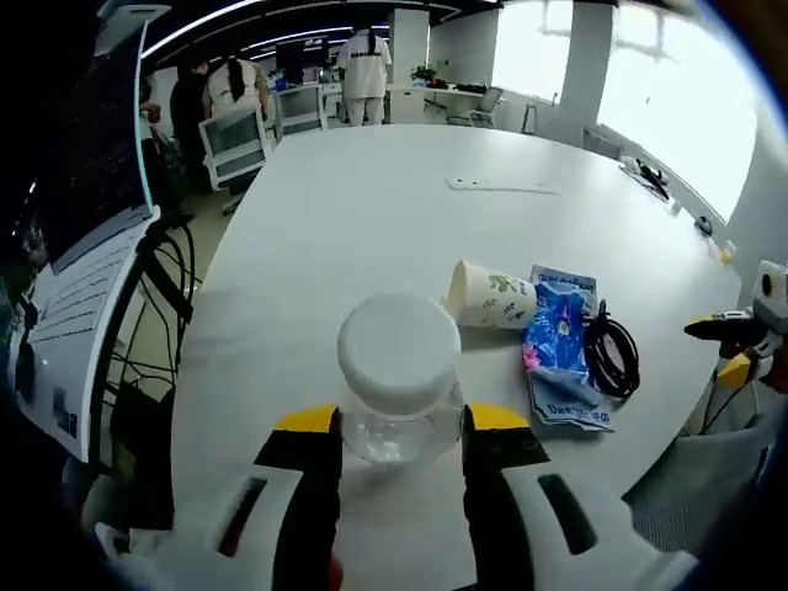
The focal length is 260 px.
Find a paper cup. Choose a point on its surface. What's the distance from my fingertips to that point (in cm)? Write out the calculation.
Where the fingertips would meet: pixel (396, 393), depth ≈ 12.4 cm
Paper cup: pixel (485, 298), depth ≈ 22.7 cm
Ahead = object depth − fingertip depth = 22.7 − 12.4 = 10.3 cm
Right of the fingertips ≈ 7.8 cm
Down from the fingertips ≈ -4.6 cm
Distance = √(ahead² + right² + down²) = √(10.3² + 7.8² + (-4.6)²) = 13.7 cm
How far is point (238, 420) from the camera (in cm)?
19.5
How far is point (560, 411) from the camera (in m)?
0.185
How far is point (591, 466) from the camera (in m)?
0.163
